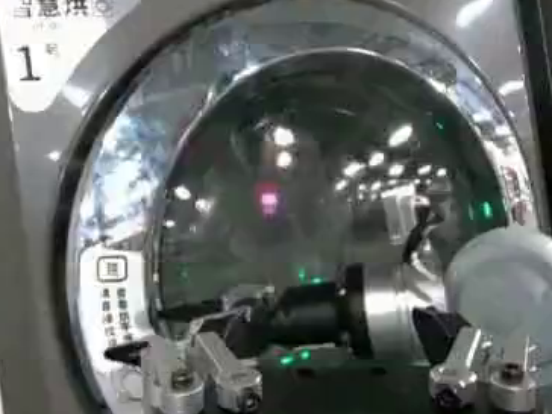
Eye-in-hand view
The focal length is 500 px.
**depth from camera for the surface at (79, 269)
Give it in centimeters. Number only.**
45.3

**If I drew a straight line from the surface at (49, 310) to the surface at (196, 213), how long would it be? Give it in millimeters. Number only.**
159

